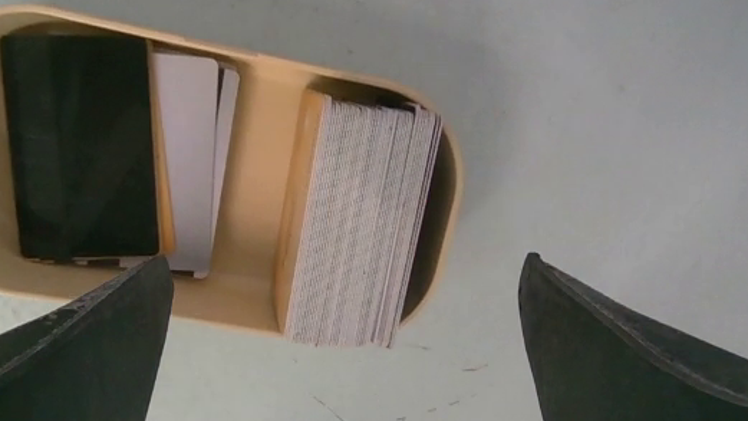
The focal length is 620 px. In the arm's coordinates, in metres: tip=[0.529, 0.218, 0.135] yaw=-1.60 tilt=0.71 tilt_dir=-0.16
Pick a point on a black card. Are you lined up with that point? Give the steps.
Black card: pixel (76, 76)
Spot straight below the gripper: (323, 215)
Error right in the image: about -0.087 m
Error up in the image: about 0.045 m
Image right, in the arm's axes = (cos(yaw), sin(yaw)) = (cos(-1.60), sin(-1.60)) = (-0.029, -1.000)
Image up, in the arm's axes = (-sin(yaw), cos(yaw)) = (1.000, -0.029)
Move = error right * image right + error up * image up = -0.087 * (-0.029, -1.000) + 0.045 * (1.000, -0.029) = (0.048, 0.086) m
Goal = tip + move = (0.529, 0.218) + (0.048, 0.086) = (0.577, 0.304) m
Length of the move = sqrt(0.048^2 + 0.086^2) = 0.098 m
Lined up (within 0.02 m)? 0.098 >= 0.02, so no
